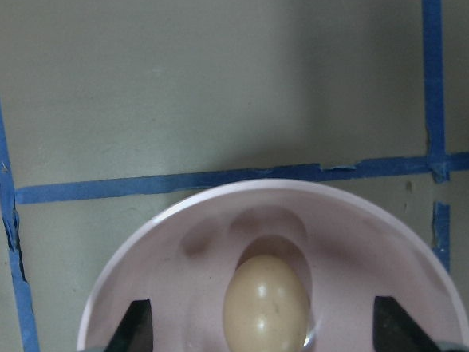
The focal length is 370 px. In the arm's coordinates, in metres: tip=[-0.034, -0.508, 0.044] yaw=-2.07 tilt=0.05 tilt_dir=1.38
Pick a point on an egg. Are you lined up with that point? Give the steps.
Egg: at (266, 310)
Going straight down, the gripper lands at: (258, 295)
Offset right in the image ≈ 0.004 m
Offset up in the image ≈ -0.007 m
Image right, in the arm's axes = (cos(yaw), sin(yaw)) = (cos(-2.07), sin(-2.07)) = (-0.479, -0.878)
Image up, in the arm's axes = (-sin(yaw), cos(yaw)) = (0.878, -0.479)
Move = offset right * image right + offset up * image up = 0.004 * (-0.479, -0.878) + (-0.007) * (0.878, -0.479) = (-0.008, 0.000) m
Target = tip + move = (-0.034, -0.508) + (-0.008, 0.000) = (-0.042, -0.508) m
Length of the move = sqrt((-0.008)^2 + 0.000^2) = 0.008 m
Lined up (within 0.02 m)? 0.008 < 0.02, so yes
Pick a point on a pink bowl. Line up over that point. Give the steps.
Pink bowl: at (352, 254)
Going straight down, the gripper lands at: (258, 295)
Offset right in the image ≈ 0.046 m
Offset up in the image ≈ 0.016 m
Image right, in the arm's axes = (cos(yaw), sin(yaw)) = (cos(-2.07), sin(-2.07)) = (-0.479, -0.878)
Image up, in the arm's axes = (-sin(yaw), cos(yaw)) = (0.878, -0.479)
Move = offset right * image right + offset up * image up = 0.046 * (-0.479, -0.878) + 0.016 * (0.878, -0.479) = (-0.008, -0.048) m
Target = tip + move = (-0.034, -0.508) + (-0.008, -0.048) = (-0.042, -0.556) m
Length of the move = sqrt((-0.008)^2 + (-0.048)^2) = 0.049 m
Already lined up (within 0.02 m)? 0.049 >= 0.02, so no
